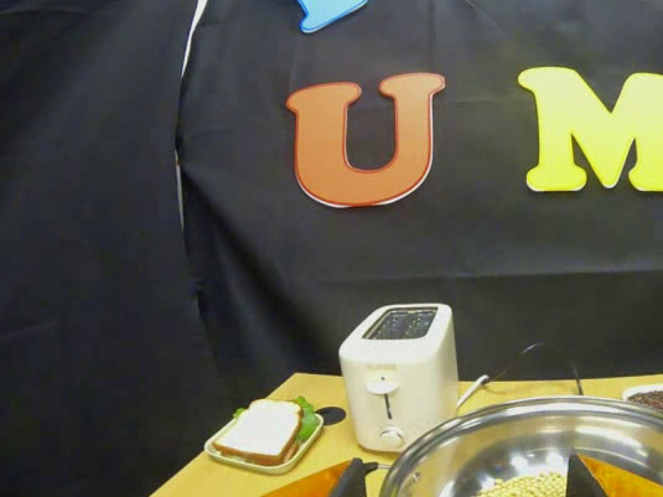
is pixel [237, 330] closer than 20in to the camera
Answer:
No.
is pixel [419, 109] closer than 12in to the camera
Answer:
No.
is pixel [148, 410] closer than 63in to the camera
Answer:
Yes.
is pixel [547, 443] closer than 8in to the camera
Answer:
No.
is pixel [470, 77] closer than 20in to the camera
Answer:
No.
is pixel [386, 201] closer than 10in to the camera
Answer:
No.
